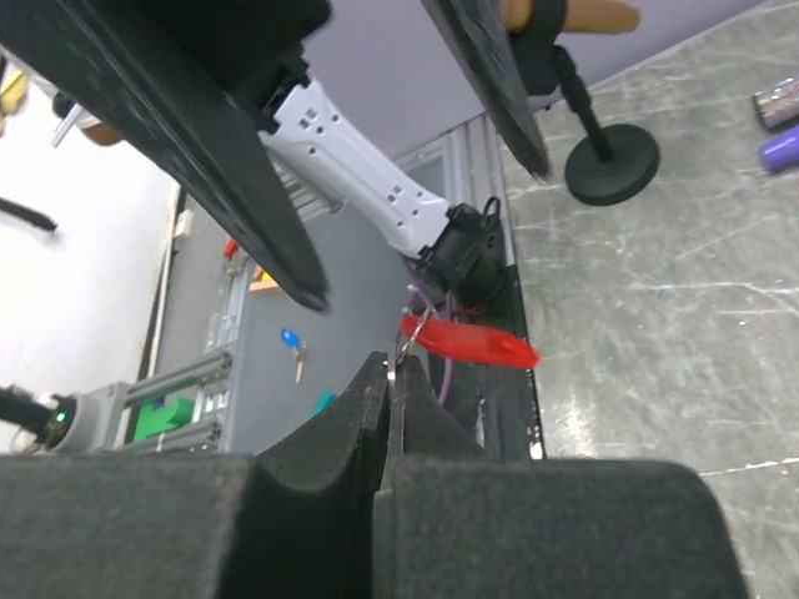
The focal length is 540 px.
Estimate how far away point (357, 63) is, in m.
0.734
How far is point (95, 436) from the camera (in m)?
0.947
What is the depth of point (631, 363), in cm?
53.5
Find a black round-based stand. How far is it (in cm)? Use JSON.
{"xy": [606, 180], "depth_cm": 63.0}
